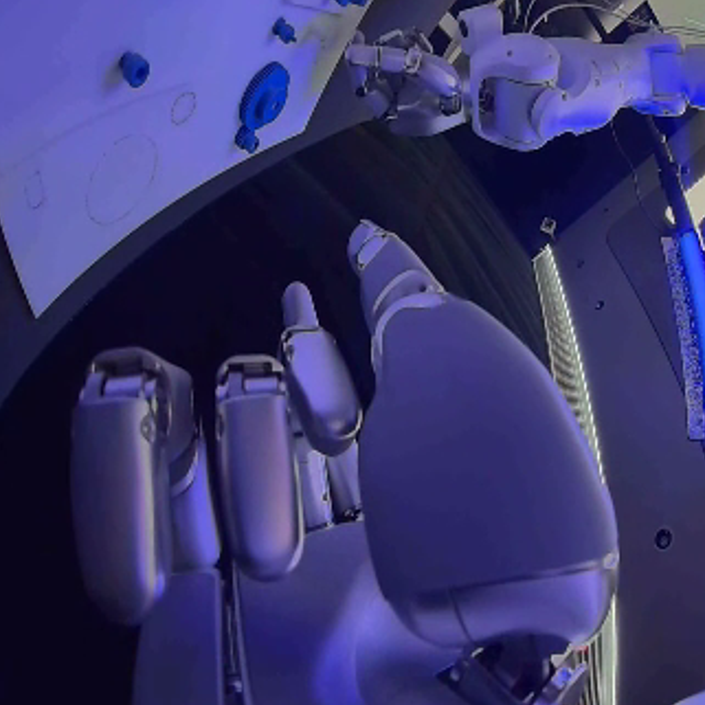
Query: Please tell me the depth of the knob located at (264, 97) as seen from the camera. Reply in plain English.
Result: The camera is separated from the knob located at (264, 97) by 24.2 centimetres.
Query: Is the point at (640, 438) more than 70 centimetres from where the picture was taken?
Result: yes
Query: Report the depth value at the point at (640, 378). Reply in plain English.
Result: The point at (640, 378) appears at a camera distance of 133.9 centimetres.
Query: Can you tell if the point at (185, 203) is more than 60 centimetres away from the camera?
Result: no
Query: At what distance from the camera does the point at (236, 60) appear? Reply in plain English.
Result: From the lens, the point at (236, 60) is about 18.7 centimetres away.
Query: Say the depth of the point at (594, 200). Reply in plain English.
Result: The distance from the camera to the point at (594, 200) comes out to 231.3 centimetres.
